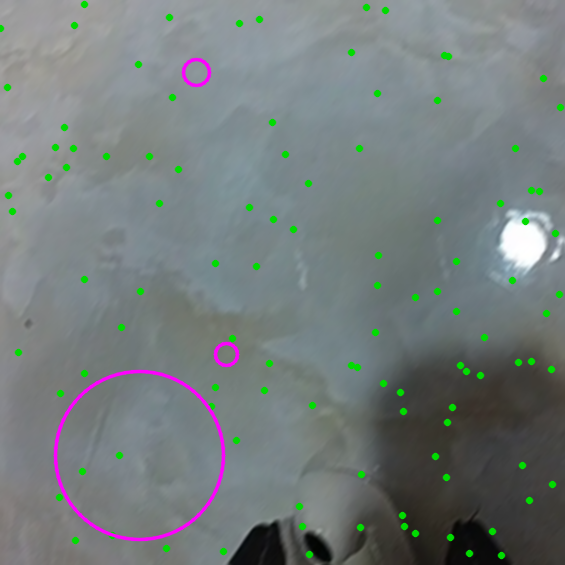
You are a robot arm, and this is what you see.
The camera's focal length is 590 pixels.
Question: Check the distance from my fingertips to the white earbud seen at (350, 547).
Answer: 3 millimeters

